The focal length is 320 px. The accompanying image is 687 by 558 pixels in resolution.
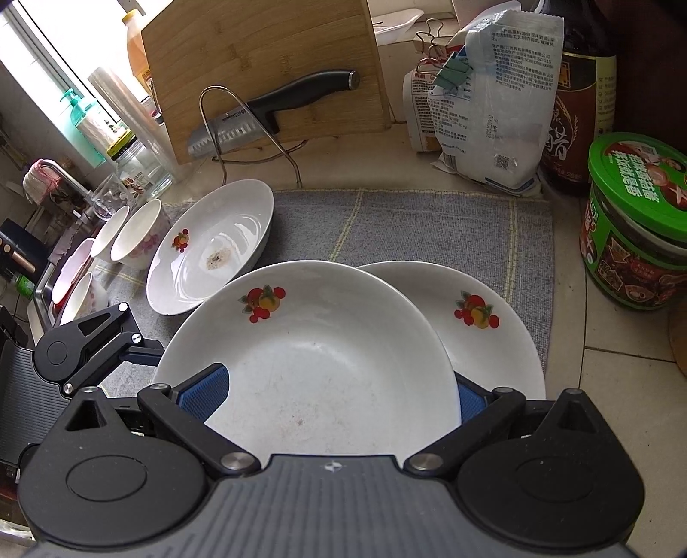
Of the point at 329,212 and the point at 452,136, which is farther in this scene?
the point at 329,212

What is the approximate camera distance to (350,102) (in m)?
0.254

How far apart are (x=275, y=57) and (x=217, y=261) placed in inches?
9.03

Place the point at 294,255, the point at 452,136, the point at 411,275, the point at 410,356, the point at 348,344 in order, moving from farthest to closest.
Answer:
the point at 294,255 → the point at 452,136 → the point at 411,275 → the point at 348,344 → the point at 410,356

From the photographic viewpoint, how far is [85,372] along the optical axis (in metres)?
0.157

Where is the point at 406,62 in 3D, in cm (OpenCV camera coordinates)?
(7.7, -24.1, 26.1)

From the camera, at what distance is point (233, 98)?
0.305 meters

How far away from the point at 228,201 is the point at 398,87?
24.2 cm

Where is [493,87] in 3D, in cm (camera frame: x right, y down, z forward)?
(11.5, -14.8, 17.2)

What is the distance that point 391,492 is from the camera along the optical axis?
4.8 centimetres

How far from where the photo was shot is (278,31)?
23.5 cm

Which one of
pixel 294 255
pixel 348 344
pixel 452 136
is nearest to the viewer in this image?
pixel 348 344

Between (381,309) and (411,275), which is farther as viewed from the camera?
(411,275)

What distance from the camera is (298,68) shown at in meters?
0.256

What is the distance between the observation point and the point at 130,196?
581 millimetres

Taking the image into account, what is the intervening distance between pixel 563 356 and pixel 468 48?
215 mm

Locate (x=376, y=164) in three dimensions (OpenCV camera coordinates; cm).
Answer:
(4.7, -13.9, 32.2)

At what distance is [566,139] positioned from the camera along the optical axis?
16.8 cm

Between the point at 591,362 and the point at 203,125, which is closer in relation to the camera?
the point at 591,362

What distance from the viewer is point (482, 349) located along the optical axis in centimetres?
17.1

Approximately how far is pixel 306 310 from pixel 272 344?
27mm

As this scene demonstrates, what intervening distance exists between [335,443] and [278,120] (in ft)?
1.018

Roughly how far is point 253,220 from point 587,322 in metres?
0.324
